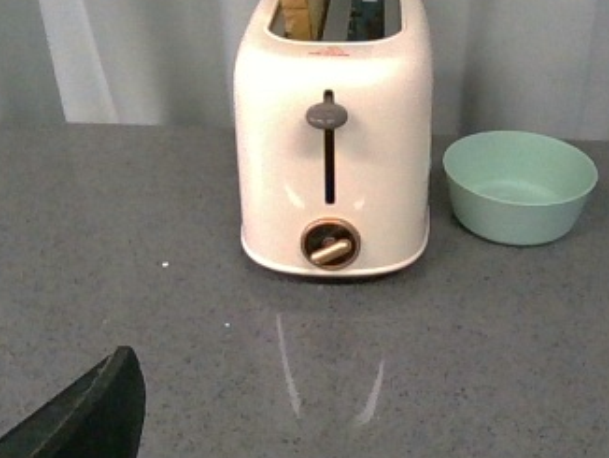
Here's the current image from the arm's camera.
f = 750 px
ok so the toaster at (331, 128) and pixel (578, 141), which one is further away from the camera in this shot
=> pixel (578, 141)
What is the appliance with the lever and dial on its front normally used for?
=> It is normally used for toasting slices of bread.
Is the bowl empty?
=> Yes, it's empty.
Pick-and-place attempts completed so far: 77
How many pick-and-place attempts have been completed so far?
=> So far, 77 pick-and-place attempts have been completed.
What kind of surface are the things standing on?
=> A grey speckled countertop.
